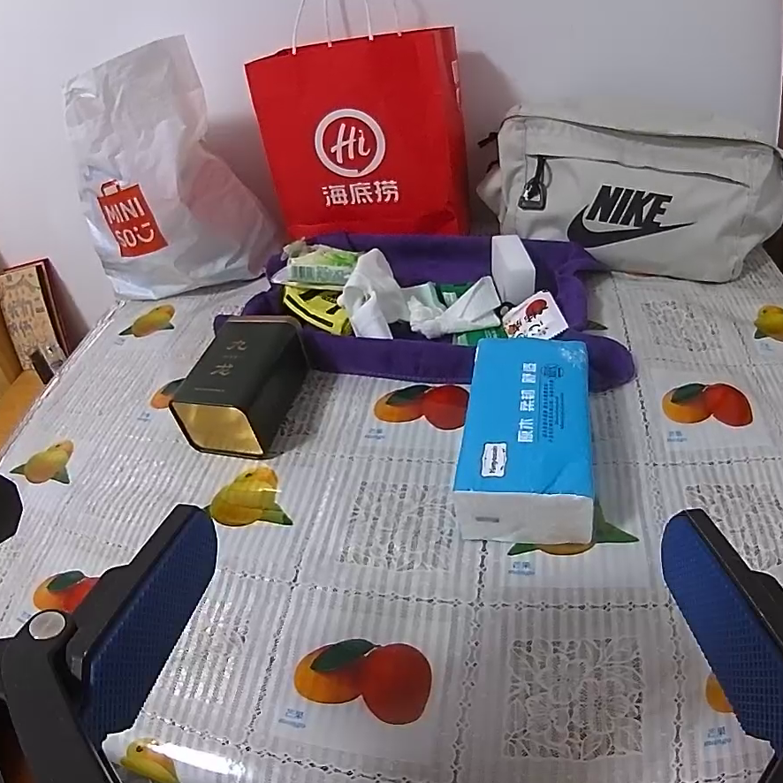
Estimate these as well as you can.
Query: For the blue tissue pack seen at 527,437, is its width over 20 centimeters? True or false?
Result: False.
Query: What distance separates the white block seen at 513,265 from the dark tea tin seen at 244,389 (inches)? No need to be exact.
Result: Around 11 inches.
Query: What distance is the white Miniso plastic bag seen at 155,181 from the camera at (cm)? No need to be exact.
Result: Around 54 centimeters.
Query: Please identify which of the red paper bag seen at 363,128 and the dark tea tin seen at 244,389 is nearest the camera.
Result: The dark tea tin.
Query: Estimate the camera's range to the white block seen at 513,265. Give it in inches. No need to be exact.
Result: Around 21 inches.
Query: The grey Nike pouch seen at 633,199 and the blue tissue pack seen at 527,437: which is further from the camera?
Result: The grey Nike pouch.
